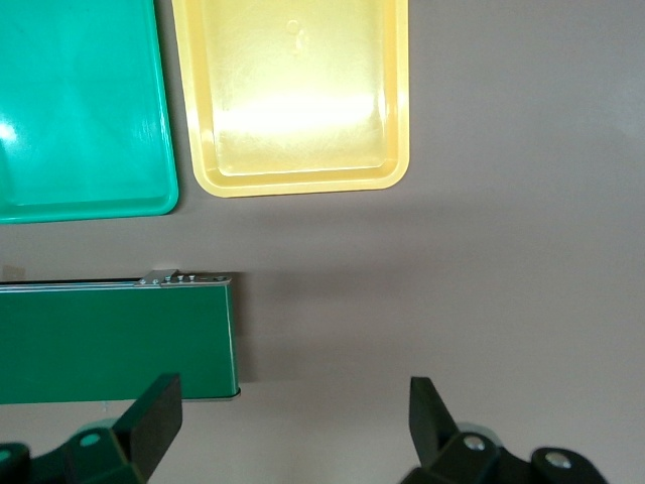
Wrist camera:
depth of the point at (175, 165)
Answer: 50.0 cm
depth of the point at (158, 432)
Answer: 12.9 cm
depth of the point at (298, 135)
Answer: 49.5 cm
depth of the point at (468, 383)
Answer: 58.0 cm
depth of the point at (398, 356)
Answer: 56.8 cm
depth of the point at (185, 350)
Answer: 48.4 cm
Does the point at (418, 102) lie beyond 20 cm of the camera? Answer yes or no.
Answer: Yes
